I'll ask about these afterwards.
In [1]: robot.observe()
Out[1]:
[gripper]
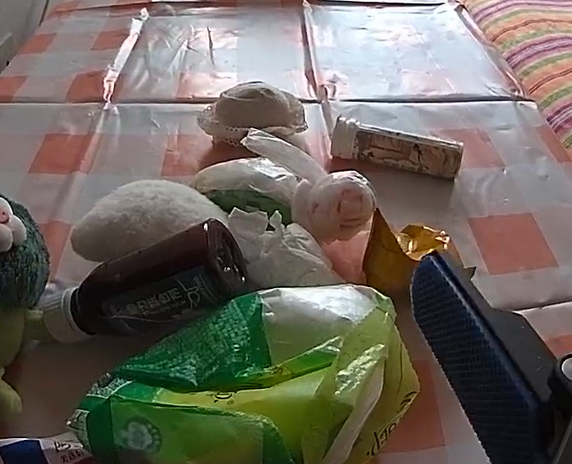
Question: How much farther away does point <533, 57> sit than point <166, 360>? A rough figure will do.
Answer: 368 mm

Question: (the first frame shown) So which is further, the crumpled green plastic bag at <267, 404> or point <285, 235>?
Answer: point <285, 235>

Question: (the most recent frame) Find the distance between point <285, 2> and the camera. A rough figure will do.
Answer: 655 mm

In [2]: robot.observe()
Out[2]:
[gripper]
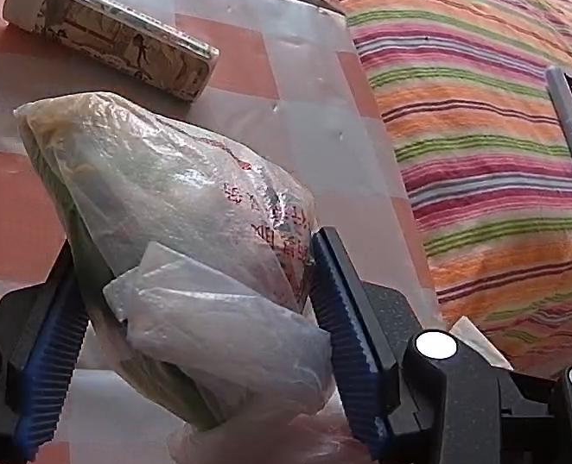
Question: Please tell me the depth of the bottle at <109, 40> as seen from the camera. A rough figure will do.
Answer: 217 mm

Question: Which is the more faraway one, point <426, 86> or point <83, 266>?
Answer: point <426, 86>

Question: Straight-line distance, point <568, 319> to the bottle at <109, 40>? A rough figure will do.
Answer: 443 mm

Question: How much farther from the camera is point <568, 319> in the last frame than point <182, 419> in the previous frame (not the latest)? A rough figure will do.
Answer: 261 mm

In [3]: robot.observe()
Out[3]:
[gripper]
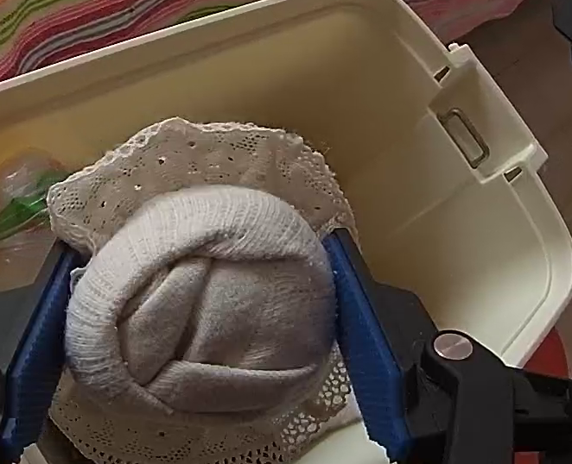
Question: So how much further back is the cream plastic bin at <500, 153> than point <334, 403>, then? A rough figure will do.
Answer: 88 mm

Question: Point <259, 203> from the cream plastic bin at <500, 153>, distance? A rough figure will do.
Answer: 169 mm

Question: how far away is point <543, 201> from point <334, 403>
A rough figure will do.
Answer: 136 mm

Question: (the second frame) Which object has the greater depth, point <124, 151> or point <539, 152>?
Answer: point <539, 152>

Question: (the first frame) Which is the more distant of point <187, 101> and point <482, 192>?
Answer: point <187, 101>

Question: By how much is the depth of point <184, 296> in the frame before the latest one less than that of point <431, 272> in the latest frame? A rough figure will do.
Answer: 184 mm

